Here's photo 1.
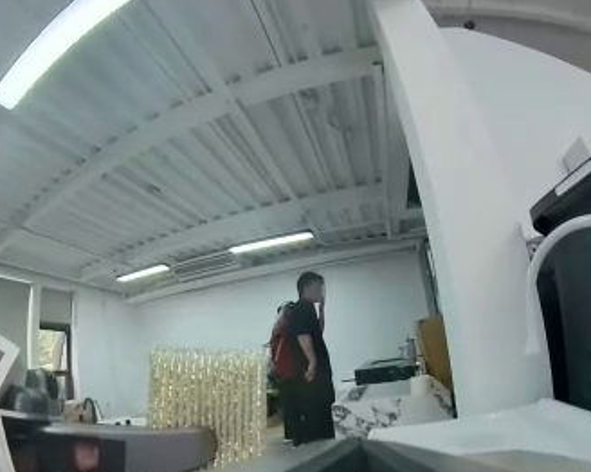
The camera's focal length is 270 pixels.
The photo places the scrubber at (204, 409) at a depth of 17 cm.
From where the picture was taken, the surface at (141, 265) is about 430 cm away.
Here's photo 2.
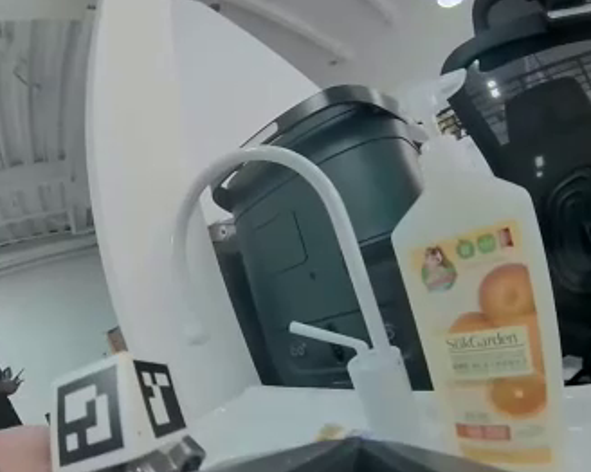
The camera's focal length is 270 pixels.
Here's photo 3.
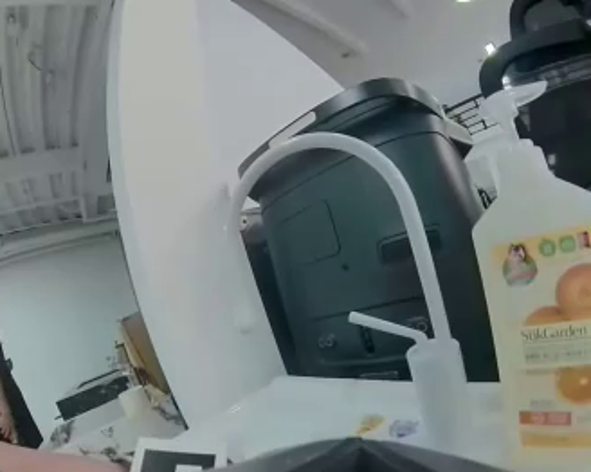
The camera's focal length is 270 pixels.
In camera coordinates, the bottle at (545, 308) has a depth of 13 cm.
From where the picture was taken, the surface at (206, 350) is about 56 cm away.
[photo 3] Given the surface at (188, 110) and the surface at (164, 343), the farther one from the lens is the surface at (188, 110).
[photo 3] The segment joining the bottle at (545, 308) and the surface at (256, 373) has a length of 61 cm.
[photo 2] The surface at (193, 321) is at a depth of 31 cm.
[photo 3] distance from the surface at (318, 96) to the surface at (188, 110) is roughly 234 cm
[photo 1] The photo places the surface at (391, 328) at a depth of 335 cm.
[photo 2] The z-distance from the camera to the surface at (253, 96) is 243 cm.
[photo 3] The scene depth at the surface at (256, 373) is 60 cm.
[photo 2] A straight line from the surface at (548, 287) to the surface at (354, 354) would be 46 cm long.
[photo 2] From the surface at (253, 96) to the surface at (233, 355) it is 236 cm.
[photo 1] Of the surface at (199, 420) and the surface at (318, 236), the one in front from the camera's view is the surface at (199, 420).
